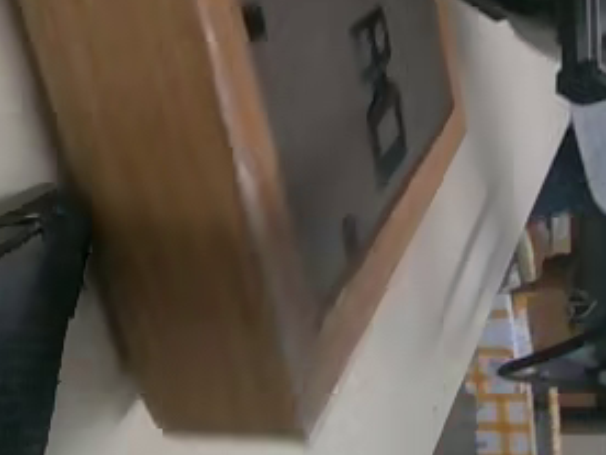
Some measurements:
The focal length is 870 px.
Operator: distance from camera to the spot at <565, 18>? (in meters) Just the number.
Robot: 0.211
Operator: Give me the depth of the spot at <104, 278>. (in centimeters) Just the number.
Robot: 10.8
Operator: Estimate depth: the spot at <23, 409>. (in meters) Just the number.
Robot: 0.079
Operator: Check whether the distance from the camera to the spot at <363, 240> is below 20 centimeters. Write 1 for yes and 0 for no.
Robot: 1
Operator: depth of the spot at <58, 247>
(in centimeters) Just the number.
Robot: 8.3
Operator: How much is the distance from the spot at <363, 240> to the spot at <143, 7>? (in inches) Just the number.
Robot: 2.1
